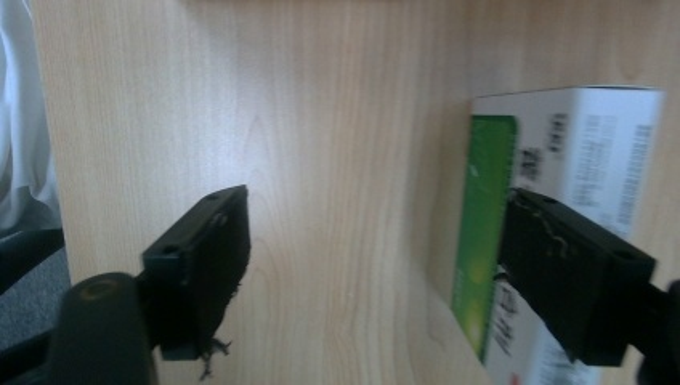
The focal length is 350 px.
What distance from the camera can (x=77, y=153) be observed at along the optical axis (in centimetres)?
21.2

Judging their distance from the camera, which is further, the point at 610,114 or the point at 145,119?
the point at 145,119

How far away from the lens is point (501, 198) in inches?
6.82

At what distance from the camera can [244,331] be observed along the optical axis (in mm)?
241

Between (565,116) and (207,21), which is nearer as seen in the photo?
(565,116)

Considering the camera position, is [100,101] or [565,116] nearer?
[565,116]

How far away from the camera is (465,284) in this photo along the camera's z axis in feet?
0.699

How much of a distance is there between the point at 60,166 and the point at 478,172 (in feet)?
0.829

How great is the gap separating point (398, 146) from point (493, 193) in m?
0.061

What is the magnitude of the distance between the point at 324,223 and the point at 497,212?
10.2cm

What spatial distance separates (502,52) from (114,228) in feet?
0.861

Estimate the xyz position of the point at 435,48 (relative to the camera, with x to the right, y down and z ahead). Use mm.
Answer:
(55, -83, 200)

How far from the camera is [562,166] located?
12.8 centimetres

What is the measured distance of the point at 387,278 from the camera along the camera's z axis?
0.762 ft

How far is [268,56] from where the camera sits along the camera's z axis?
0.201 meters

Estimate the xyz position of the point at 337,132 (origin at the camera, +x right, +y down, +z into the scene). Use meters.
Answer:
(-0.001, -0.036, 0.211)

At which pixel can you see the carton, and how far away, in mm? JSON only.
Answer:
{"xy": [578, 127], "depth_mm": 123}

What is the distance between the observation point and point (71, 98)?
0.673 ft
